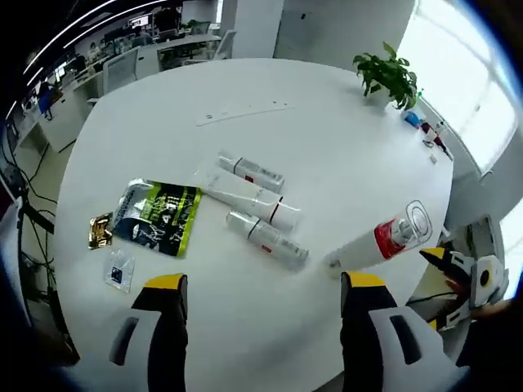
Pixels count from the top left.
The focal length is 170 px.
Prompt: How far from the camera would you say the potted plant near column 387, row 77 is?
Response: 484 millimeters

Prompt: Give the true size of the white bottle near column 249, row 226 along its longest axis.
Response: 124 millimeters

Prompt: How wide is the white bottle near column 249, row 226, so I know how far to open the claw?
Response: 31 millimeters

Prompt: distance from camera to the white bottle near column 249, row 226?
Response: 230 millimeters

